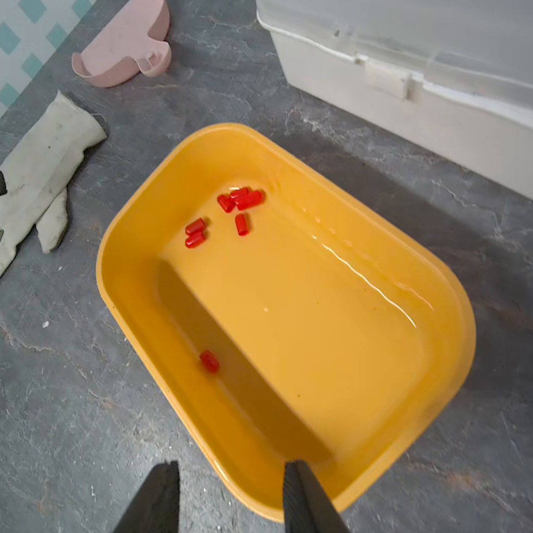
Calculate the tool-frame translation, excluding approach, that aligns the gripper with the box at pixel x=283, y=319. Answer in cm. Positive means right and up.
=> (4.0, -5.2)
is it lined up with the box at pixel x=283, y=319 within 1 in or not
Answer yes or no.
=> No
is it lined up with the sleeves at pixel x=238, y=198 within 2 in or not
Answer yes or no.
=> Yes
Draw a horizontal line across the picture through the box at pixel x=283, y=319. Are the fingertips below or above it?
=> Below
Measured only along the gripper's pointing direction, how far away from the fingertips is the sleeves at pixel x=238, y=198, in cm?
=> 25.0
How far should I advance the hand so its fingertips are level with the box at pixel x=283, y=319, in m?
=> 0.173
